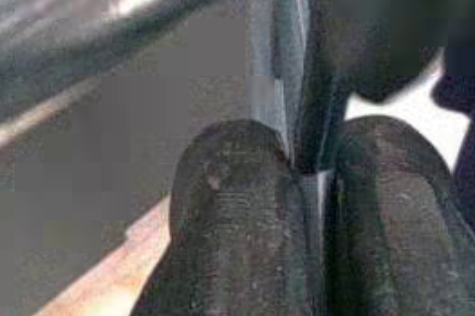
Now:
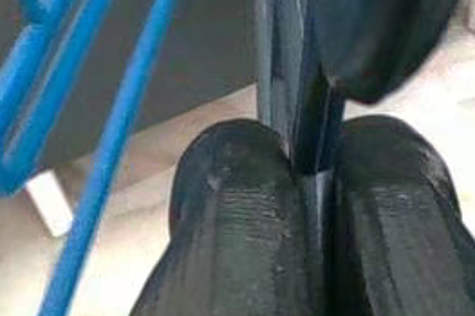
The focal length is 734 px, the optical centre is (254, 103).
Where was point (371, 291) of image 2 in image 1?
on the gripper
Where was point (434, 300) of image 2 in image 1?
on the gripper
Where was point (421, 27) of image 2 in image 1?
on the gripper
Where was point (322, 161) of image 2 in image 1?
on the gripper
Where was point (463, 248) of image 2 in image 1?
on the gripper
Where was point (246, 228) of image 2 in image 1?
on the gripper
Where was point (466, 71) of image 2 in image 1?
hidden
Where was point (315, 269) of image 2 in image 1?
on the gripper
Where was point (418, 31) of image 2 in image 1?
on the gripper
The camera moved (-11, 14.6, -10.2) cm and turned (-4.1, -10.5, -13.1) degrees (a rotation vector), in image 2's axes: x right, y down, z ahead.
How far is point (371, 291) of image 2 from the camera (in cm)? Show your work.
Match in image 1: it moves with the camera, so can't triangulate
Depth by eye ≈ 6.3 cm
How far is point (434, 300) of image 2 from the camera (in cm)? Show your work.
Match in image 1: it moves with the camera, so can't triangulate
Depth by eye ≈ 6.1 cm
